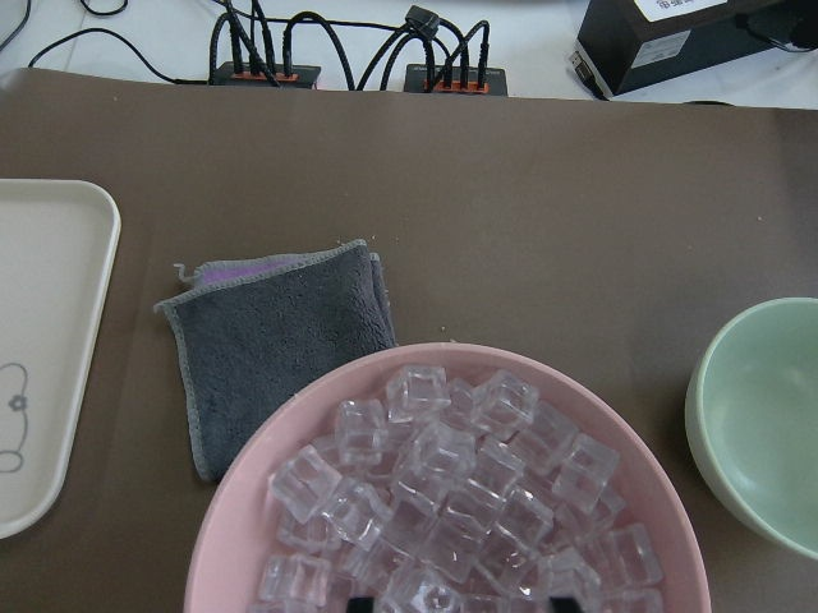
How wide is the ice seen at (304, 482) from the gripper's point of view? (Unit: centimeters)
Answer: 3 centimeters
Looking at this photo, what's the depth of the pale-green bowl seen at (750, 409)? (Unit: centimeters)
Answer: 34 centimeters
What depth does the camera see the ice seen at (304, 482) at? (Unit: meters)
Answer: 0.28 meters
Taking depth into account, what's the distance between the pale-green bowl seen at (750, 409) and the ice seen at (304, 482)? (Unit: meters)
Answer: 0.26 meters
